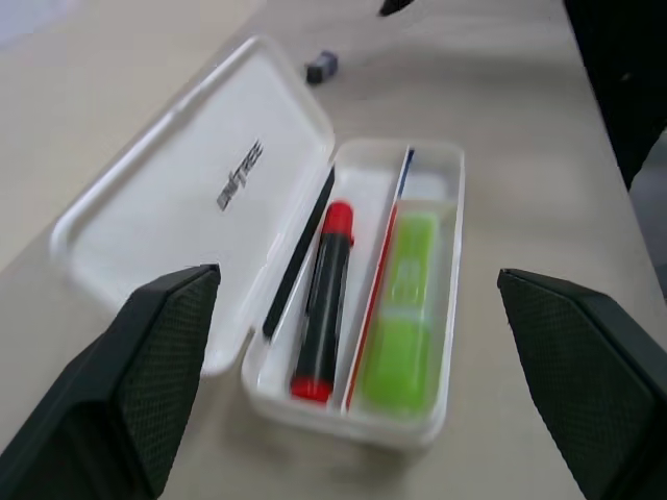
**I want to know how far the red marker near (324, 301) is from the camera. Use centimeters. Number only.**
20

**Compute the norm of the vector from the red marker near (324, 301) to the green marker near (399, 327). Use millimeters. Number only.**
38

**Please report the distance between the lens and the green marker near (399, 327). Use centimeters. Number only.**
19

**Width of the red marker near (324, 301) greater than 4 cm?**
Nope

